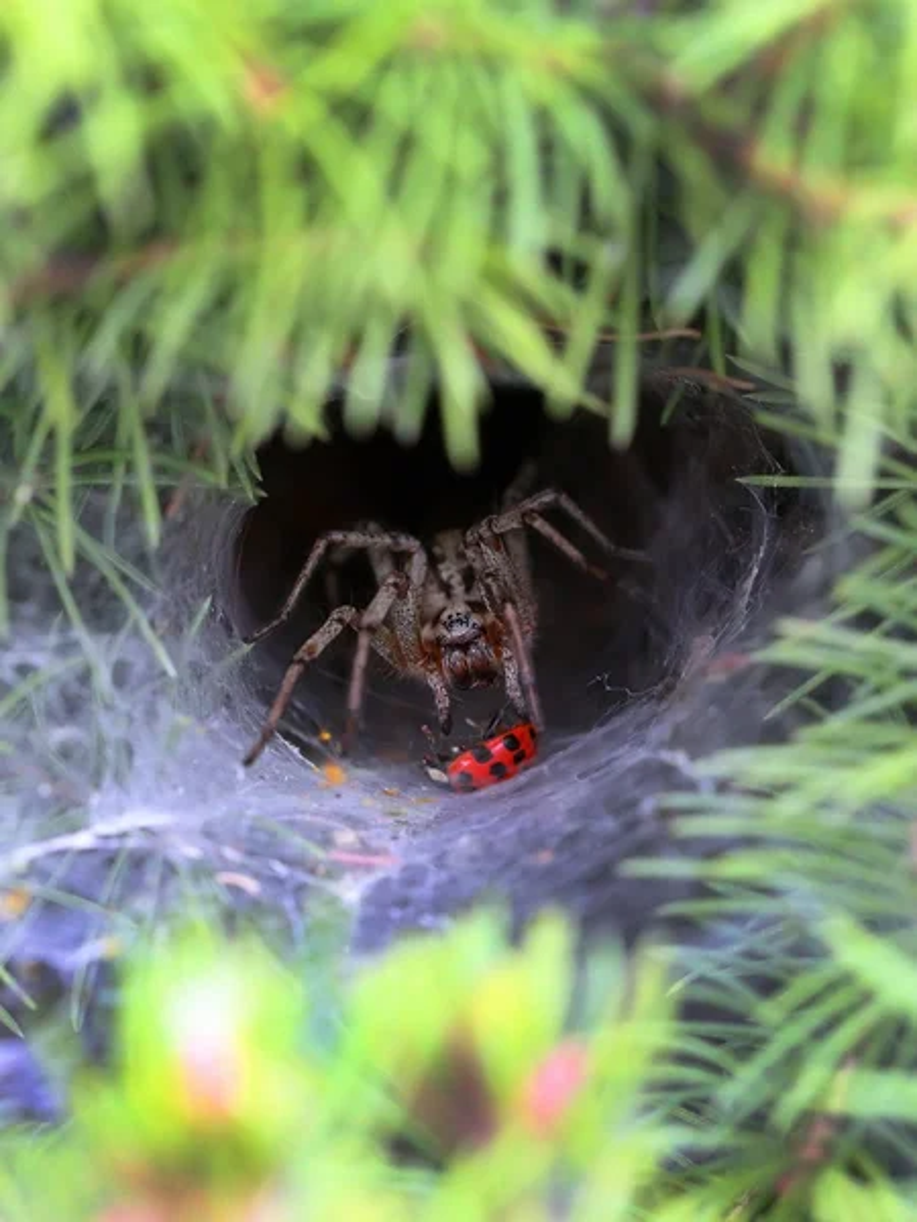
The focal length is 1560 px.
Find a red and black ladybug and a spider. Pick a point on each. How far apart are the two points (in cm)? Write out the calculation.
Red and black ladybug: at (490, 760), depth ≈ 9.4 cm
Spider: at (439, 607), depth ≈ 11.3 cm
Gap across the image ≈ 1.0 cm
Depth gap = 11.3 - 9.4 = 1.9 cm
Distance = sqrt(gap across the image^2 + depth gap^2) = sqrt(1.0^2 + 1.9^2) = 2.1 cm
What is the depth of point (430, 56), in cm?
5.6
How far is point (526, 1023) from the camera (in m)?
0.05
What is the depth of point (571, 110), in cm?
5.6
